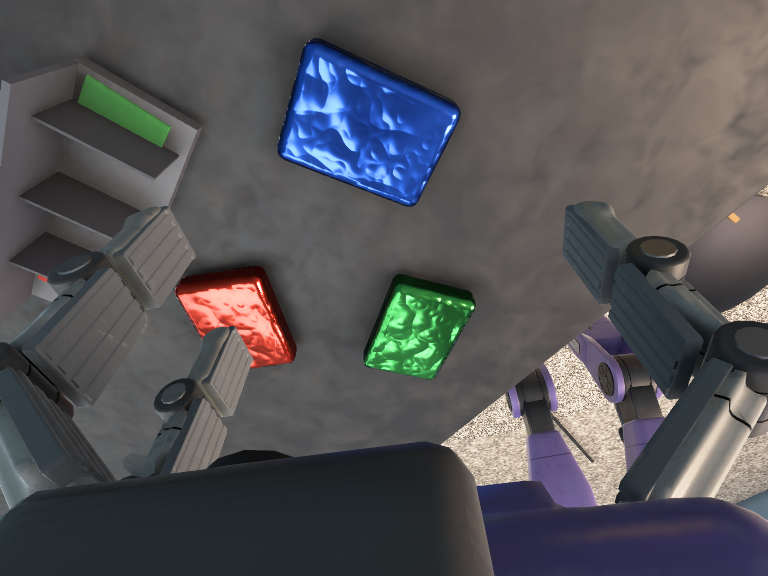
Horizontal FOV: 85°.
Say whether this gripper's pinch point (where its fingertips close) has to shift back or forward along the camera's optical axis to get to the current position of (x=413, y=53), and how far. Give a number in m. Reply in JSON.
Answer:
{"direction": "forward", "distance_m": 0.124}

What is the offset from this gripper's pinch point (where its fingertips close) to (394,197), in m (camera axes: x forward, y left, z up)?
(0.158, -0.008, 0.058)

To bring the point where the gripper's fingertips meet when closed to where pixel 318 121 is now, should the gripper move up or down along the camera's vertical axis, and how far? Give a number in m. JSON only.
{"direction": "up", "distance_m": 0.101}

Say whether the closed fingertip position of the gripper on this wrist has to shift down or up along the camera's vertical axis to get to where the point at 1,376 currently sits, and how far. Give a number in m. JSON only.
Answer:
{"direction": "down", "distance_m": 0.026}

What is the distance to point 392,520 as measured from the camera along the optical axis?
0.071 ft

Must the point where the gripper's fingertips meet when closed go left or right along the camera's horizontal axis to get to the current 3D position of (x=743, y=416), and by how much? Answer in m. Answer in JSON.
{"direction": "right", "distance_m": 0.067}

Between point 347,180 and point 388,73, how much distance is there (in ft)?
0.246

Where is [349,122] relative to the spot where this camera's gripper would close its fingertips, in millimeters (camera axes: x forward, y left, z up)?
(125, 22, 100)

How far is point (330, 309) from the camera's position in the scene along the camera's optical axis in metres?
0.408

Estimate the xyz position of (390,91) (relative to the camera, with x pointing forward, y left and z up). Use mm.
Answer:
(268, -4, 125)

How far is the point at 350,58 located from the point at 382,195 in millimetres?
92

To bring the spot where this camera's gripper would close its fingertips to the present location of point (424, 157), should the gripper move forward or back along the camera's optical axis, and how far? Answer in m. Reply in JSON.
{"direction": "forward", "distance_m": 0.140}

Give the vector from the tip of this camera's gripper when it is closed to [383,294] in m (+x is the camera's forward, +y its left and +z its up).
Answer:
(0.244, 0.000, -0.016)

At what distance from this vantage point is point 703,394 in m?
0.078

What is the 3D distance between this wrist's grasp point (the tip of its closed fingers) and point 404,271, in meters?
0.230

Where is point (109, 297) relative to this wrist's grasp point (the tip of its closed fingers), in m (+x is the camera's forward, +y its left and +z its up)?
(-0.046, 0.070, -0.012)

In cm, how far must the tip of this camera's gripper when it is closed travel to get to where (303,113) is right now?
16.8

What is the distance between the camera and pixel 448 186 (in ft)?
1.097

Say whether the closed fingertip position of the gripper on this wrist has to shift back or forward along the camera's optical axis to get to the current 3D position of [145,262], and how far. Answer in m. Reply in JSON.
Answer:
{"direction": "back", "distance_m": 0.032}

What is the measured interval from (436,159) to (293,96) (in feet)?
0.340
